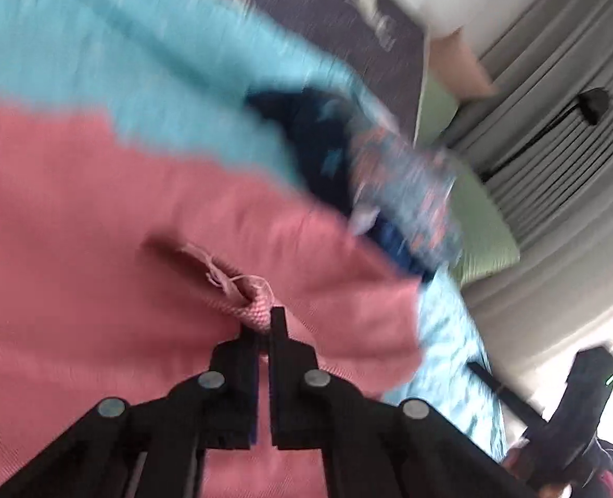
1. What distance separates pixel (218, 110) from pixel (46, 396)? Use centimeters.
34.6 cm
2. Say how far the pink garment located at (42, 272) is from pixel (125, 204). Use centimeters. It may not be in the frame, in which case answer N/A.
7.7 cm
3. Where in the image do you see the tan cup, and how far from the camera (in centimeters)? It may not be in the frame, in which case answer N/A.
N/A
